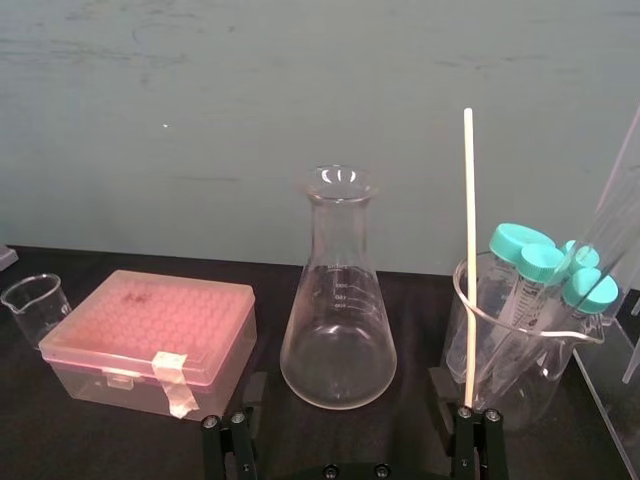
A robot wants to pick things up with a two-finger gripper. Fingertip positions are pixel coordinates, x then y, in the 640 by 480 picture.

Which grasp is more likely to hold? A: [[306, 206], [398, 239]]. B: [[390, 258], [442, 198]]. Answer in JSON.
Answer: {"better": "A", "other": "slips"}

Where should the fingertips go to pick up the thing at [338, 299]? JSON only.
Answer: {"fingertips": [[281, 240], [395, 241]]}

